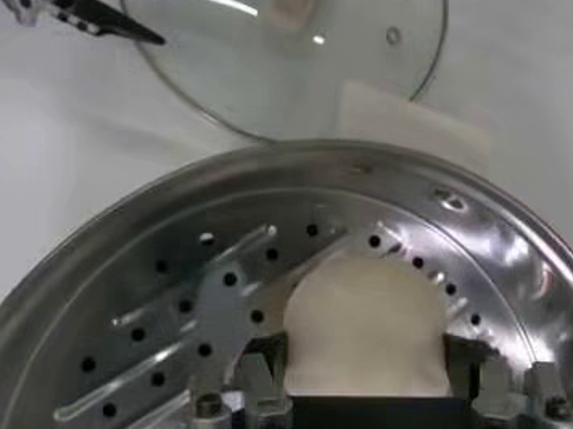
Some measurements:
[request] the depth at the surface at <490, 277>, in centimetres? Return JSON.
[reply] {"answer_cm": 27.1}
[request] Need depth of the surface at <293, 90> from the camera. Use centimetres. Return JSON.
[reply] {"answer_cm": 43.7}
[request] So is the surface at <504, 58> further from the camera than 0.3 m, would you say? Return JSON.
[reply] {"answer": true}
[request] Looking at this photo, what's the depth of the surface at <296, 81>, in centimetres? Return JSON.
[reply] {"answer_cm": 43.8}
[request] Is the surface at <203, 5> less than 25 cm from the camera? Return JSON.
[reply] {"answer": false}
